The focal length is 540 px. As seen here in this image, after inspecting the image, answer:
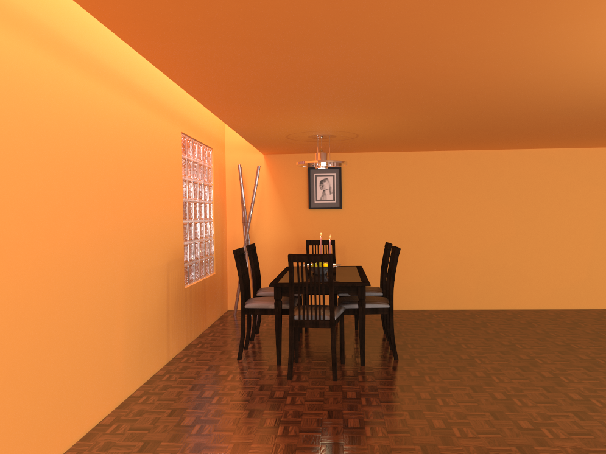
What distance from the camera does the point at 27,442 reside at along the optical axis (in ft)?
6.96

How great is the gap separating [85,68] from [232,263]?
3.53m

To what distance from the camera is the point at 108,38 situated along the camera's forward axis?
293cm

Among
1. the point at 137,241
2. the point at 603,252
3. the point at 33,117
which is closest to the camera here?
the point at 33,117

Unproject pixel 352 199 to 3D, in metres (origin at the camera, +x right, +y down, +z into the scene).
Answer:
(0.54, -0.29, 5.87)

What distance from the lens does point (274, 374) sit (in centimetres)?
354

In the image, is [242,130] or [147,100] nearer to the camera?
[147,100]

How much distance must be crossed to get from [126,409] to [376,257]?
3.48m

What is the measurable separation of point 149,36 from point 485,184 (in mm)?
4540

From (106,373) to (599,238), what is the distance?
511 centimetres

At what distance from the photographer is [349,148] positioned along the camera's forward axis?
5.46 m

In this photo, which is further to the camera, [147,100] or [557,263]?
[557,263]

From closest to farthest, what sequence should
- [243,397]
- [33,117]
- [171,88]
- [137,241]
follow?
1. [33,117]
2. [243,397]
3. [137,241]
4. [171,88]

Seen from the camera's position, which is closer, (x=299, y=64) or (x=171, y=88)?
(x=299, y=64)

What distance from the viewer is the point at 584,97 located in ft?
10.4

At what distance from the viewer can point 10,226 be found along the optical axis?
2027 millimetres

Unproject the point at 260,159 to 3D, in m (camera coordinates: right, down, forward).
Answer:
(-0.47, -0.74, 5.93)

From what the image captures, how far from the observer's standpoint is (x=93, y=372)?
2697 millimetres

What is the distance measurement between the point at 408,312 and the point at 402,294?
9.5 inches

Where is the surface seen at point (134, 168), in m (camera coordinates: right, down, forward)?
(-1.02, -0.36, 3.28)

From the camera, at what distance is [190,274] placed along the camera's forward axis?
4537mm

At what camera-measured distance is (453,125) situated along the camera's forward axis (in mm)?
4139

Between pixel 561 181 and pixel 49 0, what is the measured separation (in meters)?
5.15
